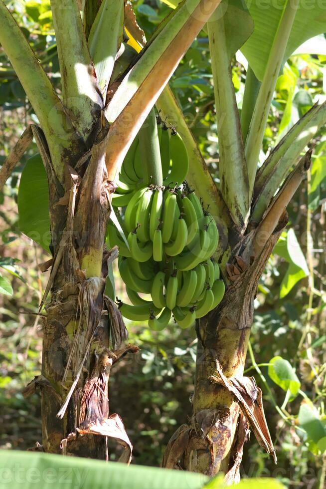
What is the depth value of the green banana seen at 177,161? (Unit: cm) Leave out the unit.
246.6

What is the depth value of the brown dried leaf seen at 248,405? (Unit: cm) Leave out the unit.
237.7

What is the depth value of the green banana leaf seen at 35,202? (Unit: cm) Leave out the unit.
255.8

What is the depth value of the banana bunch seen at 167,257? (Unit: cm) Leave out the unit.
238.2

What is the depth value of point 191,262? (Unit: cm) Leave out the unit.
232.6

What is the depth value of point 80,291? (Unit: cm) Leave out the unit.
200.8

